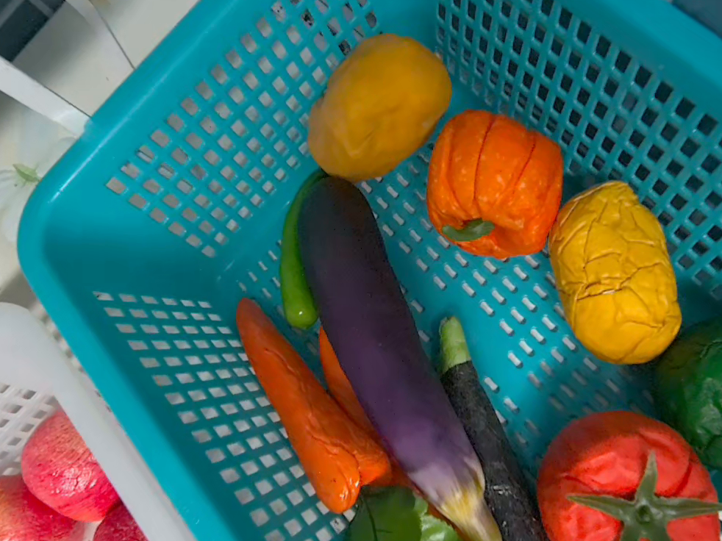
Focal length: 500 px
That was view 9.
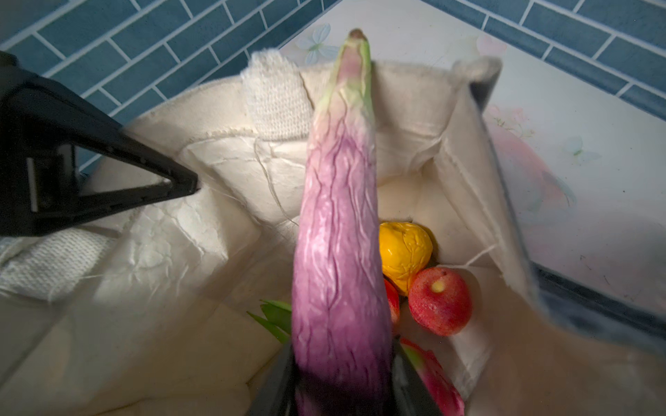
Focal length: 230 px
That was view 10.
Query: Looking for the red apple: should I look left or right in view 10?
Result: right
